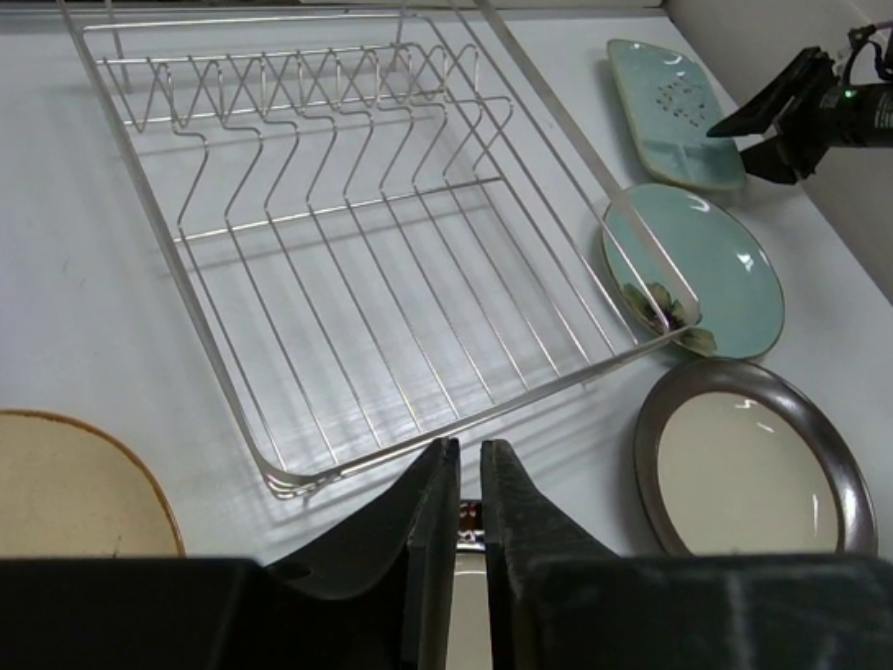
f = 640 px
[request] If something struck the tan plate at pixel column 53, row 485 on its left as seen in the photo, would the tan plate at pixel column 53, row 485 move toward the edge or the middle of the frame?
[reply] The middle.
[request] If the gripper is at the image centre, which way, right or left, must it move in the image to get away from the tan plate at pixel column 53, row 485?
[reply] Right.
